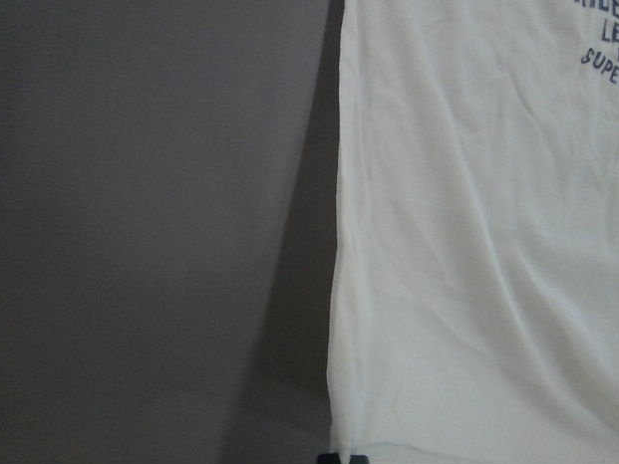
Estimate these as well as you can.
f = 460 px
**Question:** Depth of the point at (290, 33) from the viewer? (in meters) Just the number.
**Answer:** 0.222

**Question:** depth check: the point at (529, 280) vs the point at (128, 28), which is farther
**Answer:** point at (529, 280)

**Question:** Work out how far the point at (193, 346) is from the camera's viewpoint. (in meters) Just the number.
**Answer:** 0.199

